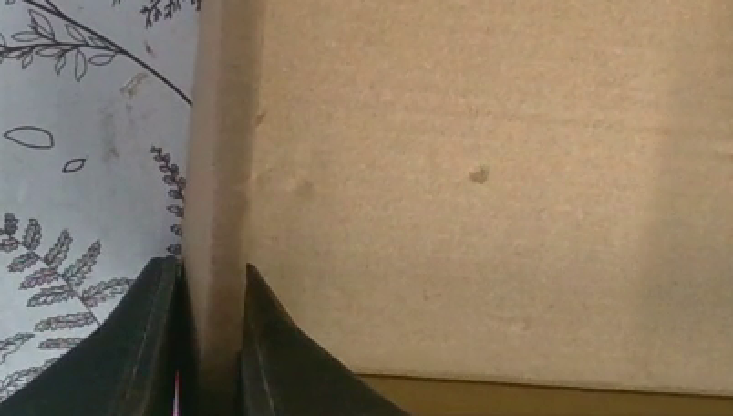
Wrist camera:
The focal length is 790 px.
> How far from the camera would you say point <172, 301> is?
The camera is 120 mm from point <172, 301>.
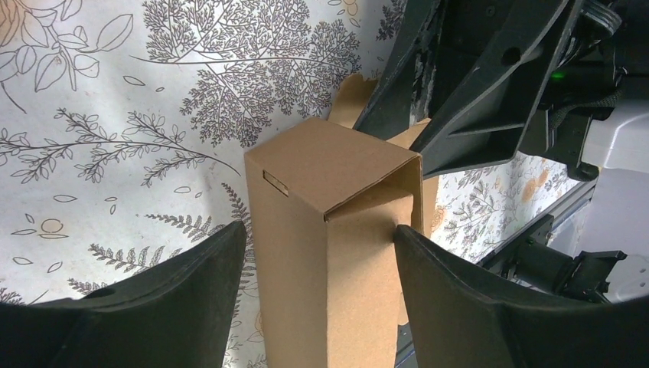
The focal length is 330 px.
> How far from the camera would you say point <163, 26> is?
The camera is 151 mm from point <163, 26>.
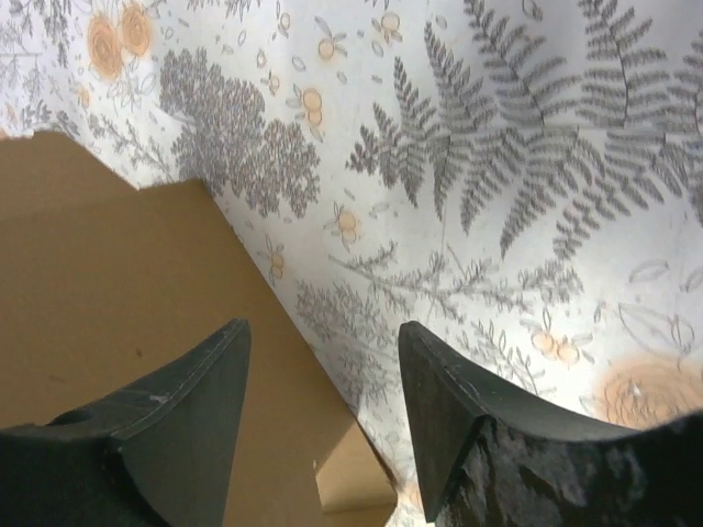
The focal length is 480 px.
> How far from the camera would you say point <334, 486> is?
The camera is 327 mm from point <334, 486>.
